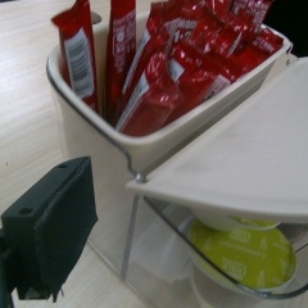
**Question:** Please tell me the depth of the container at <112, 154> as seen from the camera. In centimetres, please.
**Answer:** 10.8cm

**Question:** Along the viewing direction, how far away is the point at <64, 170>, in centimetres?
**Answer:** 8.8cm

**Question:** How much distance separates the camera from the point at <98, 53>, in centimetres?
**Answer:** 14.2cm

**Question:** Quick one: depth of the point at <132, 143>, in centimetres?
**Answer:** 10.2cm

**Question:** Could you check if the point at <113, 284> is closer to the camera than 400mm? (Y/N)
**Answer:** Y

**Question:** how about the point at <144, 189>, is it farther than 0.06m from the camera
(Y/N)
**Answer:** Y

